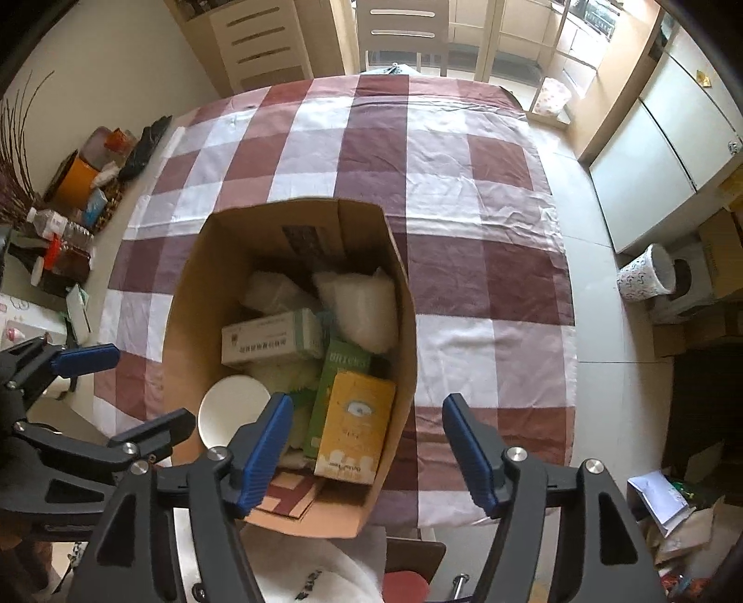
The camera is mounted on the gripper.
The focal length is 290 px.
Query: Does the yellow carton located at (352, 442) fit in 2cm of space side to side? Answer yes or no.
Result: no
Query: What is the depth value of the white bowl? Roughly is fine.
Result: 20cm
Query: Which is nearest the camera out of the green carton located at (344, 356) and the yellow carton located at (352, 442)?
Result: the yellow carton
